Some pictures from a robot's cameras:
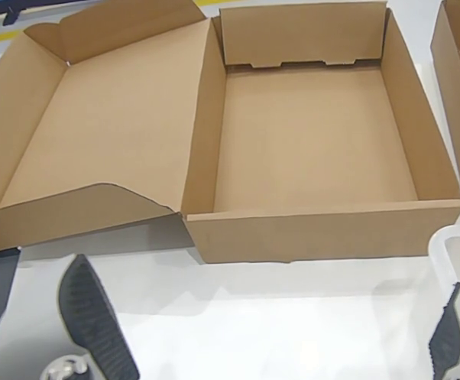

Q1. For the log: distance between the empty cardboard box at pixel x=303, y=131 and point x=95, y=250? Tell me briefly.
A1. It's about 9.9 inches.

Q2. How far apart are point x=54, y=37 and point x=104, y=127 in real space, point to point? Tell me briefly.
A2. Estimated: 6.7 inches.

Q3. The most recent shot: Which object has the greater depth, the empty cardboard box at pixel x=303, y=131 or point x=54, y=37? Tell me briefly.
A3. Farther: point x=54, y=37

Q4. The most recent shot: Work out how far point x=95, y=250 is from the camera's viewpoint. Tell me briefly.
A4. That's 13.8 inches.

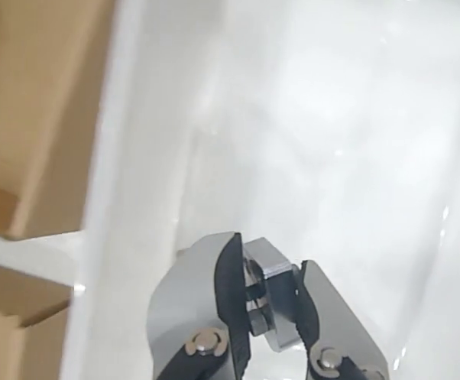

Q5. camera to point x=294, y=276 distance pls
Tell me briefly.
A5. 4.8 inches or so.

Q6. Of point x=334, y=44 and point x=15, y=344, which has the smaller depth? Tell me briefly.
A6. Point x=15, y=344 is closer.

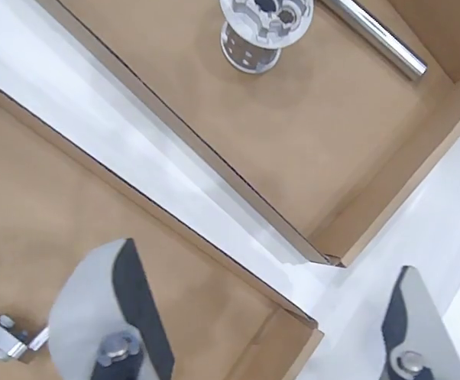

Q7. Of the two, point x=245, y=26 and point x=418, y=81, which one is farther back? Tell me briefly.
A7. Point x=418, y=81 is the farther one.

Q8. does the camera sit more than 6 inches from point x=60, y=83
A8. yes

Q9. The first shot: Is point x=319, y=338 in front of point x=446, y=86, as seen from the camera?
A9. yes

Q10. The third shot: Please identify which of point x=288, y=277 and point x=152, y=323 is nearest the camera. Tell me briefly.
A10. That's point x=152, y=323.

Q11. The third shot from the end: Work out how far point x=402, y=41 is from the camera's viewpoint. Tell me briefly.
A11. Its depth is about 16.1 inches.

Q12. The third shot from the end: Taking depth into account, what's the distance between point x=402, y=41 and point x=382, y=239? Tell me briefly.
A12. Straight line: 9.3 inches.

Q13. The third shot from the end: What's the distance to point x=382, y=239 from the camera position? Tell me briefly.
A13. It's roughly 11.4 inches from the lens.

